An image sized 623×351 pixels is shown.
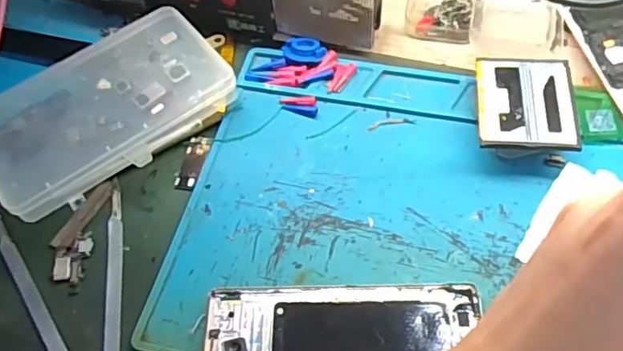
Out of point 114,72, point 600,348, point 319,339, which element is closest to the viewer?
point 600,348

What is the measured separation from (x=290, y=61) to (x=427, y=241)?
0.588ft

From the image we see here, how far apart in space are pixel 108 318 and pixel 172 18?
0.232 m

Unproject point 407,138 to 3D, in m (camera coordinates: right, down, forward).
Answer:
(0.070, -0.026, 0.397)

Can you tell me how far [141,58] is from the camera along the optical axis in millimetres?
435

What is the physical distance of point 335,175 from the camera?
1.262 feet

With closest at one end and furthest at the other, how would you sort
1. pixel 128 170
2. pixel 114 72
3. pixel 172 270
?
pixel 172 270 → pixel 128 170 → pixel 114 72

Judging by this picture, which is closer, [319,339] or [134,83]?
[319,339]

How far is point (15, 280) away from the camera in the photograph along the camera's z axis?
1.168 ft

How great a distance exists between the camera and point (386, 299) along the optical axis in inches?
12.81

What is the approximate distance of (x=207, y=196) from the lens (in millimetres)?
383

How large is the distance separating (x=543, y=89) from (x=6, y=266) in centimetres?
37.4

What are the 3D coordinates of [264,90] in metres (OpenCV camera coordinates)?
(-0.035, -0.064, 0.426)

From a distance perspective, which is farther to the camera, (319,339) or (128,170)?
(128,170)

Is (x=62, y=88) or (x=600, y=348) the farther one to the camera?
(x=62, y=88)

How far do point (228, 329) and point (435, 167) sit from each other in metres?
0.175

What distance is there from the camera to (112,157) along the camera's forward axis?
37.8 centimetres

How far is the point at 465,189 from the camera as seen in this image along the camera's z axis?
0.369m

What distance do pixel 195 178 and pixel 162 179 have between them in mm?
24

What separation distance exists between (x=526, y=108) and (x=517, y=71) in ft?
0.110

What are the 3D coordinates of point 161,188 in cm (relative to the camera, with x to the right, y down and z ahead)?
(-10.4, 1.0, 39.3)

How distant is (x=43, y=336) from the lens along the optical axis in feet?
1.103

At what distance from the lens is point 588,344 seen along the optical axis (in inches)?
5.91
